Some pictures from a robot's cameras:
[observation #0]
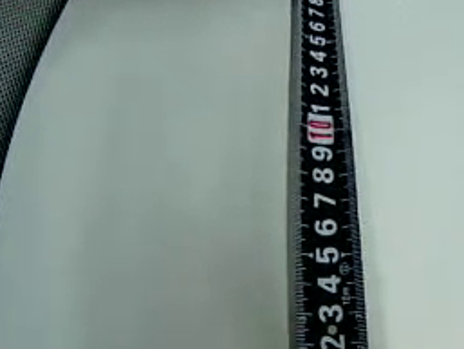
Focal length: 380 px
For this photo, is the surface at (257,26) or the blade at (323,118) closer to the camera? The blade at (323,118) is nearer.
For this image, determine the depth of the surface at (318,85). Depth: 6.1 inches.
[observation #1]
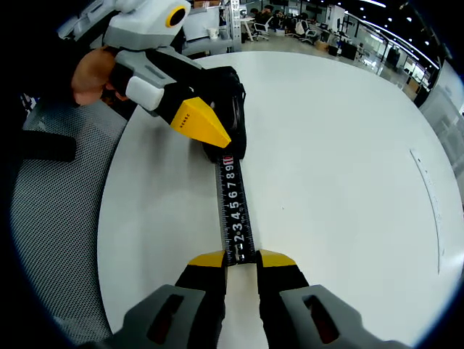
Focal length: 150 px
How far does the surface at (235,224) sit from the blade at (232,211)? I get 0.4 inches.
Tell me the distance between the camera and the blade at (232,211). Estimated at 5.1 inches.
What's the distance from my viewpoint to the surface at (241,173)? Maybe 5.6 inches.
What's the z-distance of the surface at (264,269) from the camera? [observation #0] It's about 5.5 inches away.
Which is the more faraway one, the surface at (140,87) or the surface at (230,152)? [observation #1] The farther one is the surface at (230,152).
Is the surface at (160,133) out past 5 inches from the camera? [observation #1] Yes
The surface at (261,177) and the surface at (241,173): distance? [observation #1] The distance is about 1.0 inches.
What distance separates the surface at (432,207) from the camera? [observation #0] Estimated at 5.2 inches.
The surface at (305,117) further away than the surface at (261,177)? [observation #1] Yes
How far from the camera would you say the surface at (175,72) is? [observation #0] About 7.7 inches.
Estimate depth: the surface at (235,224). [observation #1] Close to 4.9 inches.
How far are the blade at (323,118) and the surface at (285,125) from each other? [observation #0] Around 0.8 inches, point to point.
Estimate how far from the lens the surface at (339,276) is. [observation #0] Depth: 4.6 inches.
